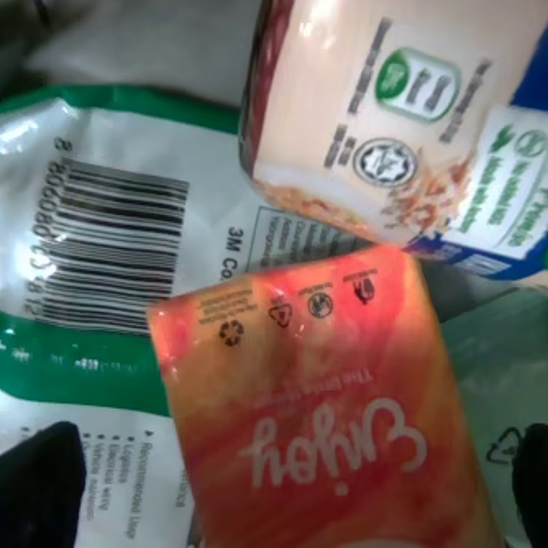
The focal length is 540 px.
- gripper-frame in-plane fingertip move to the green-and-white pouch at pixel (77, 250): 46 millimeters left, 24 millimeters up.
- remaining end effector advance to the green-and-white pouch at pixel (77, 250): 35 millimeters.
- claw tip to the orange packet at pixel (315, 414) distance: 10 millimeters.
